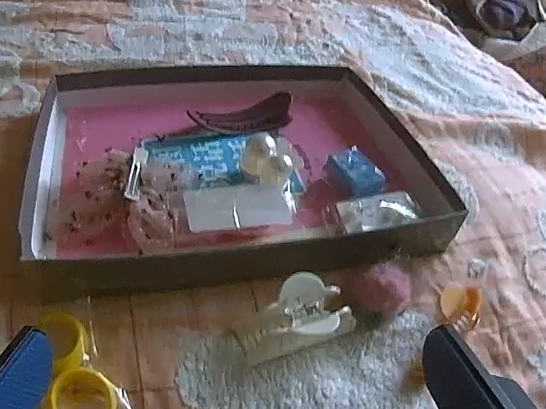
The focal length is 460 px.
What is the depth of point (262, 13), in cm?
64.7
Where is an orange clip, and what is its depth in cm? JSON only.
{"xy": [461, 303], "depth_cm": 28.5}
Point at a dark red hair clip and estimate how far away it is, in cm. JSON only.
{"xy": [247, 113], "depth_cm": 41.4}
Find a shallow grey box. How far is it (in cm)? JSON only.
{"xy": [58, 179], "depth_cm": 33.9}
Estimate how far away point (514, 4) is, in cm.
131.8
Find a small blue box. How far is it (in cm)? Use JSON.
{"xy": [353, 169], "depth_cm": 34.3}
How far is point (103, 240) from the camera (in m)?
0.293
